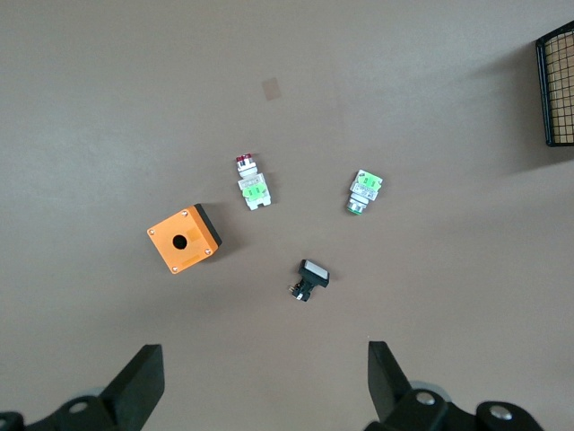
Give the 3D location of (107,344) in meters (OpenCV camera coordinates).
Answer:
(-0.322, 0.220, 0.608)

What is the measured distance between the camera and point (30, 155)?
550 millimetres

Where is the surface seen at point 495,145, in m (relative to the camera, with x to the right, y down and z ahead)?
(0.314, -0.112, 0.526)

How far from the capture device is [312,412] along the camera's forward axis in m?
0.621

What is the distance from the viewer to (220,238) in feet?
1.858

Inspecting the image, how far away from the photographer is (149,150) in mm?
543

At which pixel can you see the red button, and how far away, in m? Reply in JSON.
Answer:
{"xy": [249, 183], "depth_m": 0.521}

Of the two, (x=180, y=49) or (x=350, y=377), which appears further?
(x=350, y=377)

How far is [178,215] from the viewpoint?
497mm

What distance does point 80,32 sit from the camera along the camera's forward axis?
514mm

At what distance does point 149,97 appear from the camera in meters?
0.528

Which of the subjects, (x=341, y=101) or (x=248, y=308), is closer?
(x=341, y=101)

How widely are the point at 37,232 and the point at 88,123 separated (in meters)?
0.204

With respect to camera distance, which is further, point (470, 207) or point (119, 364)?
point (119, 364)

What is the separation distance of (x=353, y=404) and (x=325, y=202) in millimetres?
367

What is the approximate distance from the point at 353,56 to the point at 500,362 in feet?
1.837

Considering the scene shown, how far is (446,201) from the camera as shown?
54.4cm

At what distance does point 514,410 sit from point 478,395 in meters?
0.632
